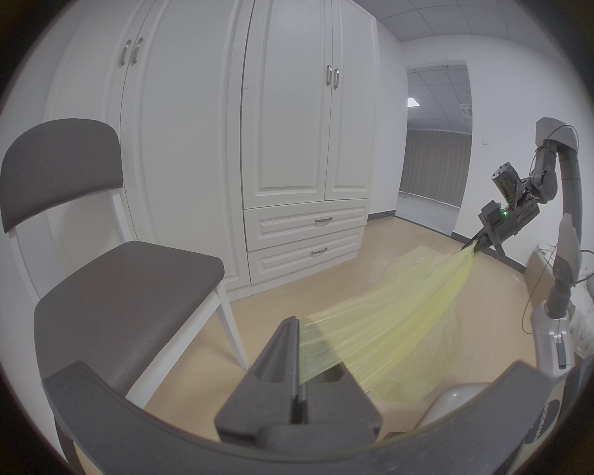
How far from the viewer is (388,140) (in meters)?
1.706

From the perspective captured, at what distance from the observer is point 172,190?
16.79 inches

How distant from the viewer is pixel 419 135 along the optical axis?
15.096 feet

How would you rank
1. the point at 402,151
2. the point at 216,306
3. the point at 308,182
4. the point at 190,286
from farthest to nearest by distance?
the point at 402,151, the point at 308,182, the point at 216,306, the point at 190,286

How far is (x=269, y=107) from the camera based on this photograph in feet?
1.564

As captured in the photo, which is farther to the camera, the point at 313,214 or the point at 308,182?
the point at 313,214

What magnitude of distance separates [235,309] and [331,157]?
853 millimetres

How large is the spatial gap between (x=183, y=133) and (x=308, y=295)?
857 mm

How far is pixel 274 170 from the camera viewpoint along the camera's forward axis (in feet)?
1.935

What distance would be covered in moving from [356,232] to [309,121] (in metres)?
0.714

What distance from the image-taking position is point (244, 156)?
1.677ft

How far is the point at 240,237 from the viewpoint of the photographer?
24.51 inches

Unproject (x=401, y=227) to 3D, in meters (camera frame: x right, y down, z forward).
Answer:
(1.386, -0.148, 1.890)

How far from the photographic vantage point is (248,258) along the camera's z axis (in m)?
0.680

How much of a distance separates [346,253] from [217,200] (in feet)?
2.795

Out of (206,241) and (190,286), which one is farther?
(206,241)

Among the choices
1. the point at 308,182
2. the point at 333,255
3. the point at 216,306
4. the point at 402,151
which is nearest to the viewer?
the point at 216,306

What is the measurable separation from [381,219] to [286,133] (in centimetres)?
205.6

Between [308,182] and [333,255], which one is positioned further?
[333,255]

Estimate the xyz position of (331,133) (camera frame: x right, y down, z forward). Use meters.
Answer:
(0.159, -0.485, 0.651)

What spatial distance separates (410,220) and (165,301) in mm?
2870

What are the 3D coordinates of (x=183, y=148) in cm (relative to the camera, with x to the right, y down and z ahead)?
(-35.6, -28.1, 39.6)

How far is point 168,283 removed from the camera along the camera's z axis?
0.202m
